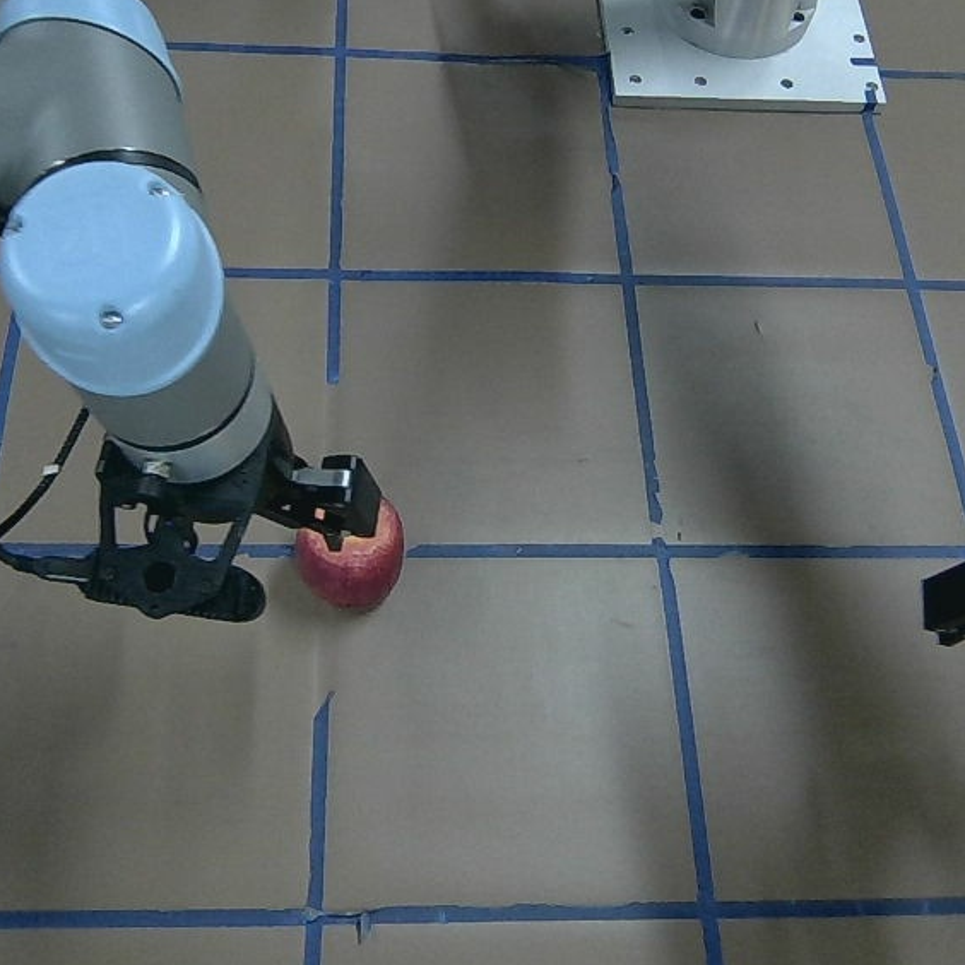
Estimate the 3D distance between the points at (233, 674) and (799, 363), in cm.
50.0
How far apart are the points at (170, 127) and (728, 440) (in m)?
0.557
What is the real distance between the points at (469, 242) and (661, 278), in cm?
16.2
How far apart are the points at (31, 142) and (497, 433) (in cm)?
49.4
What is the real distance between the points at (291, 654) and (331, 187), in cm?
40.2
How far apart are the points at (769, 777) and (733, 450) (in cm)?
23.9
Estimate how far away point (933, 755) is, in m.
0.800
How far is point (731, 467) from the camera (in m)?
0.900
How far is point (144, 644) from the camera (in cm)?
81.1
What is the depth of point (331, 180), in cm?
101.7
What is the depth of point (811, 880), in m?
0.760
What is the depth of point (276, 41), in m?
1.094
